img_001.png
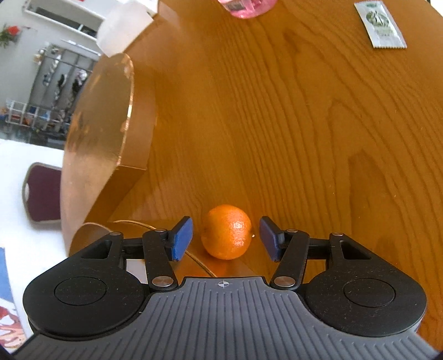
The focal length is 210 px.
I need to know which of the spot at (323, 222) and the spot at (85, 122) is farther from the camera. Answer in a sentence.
The spot at (85, 122) lies farther out.
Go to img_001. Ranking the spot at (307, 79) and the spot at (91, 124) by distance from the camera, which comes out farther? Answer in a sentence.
The spot at (91, 124) sits farther back.
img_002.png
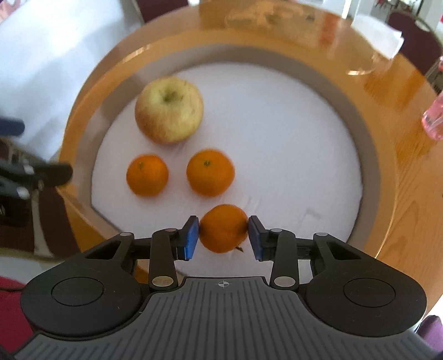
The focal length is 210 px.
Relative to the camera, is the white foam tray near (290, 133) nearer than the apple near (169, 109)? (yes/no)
no
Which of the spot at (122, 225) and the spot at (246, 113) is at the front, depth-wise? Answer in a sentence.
That's the spot at (122, 225).
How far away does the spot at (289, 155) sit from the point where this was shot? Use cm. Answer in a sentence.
The camera is 22.3 centimetres from the spot at (289, 155).
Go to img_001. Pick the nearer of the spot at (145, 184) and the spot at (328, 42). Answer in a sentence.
The spot at (328, 42) is nearer.
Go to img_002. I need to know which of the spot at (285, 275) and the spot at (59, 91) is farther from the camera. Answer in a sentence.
The spot at (59, 91) sits farther back.
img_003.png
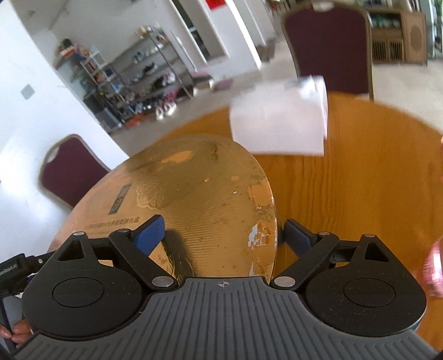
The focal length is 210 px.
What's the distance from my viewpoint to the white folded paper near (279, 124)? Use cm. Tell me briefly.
29.0 centimetres or so.
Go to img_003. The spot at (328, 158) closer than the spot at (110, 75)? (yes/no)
yes
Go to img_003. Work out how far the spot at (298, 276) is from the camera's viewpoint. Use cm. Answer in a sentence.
The depth is 6.1 centimetres.
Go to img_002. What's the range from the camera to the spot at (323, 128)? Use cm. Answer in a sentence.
The spot at (323, 128) sits about 23.6 centimetres away.
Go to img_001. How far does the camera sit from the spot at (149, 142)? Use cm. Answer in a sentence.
It's 24.3 centimetres away.
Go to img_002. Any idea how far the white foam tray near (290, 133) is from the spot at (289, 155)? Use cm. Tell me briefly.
About 3.2 centimetres.
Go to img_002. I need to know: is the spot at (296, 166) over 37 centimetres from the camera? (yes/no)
no
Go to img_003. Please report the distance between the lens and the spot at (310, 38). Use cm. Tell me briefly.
65.9 centimetres.
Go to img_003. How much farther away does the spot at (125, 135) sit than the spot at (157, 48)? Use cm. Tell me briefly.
Approximately 72.9 centimetres.
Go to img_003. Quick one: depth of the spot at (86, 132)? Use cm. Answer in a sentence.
It's roughly 123.9 centimetres from the lens.
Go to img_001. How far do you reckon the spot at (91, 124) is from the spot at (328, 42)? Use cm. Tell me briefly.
Approximately 34.8 centimetres.
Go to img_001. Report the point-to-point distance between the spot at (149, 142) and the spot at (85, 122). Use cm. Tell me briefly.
Roughly 18.2 centimetres in a straight line.
